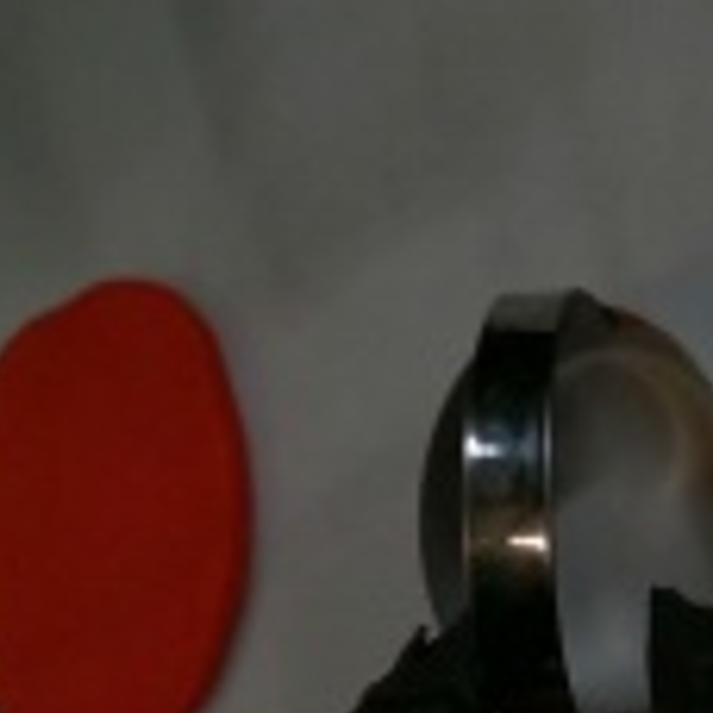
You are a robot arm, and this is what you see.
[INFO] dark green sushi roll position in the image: Not in frame
[INFO] the spot at pixel <347, 534> depth estimate: 20 cm
[INFO] the spot at pixel <334, 165> range from camera: 21 cm
[INFO] the flat red dough disc at <96, 515> to the spot at pixel <309, 178> straight line: 7 cm
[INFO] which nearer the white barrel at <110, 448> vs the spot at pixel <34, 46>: Not visible
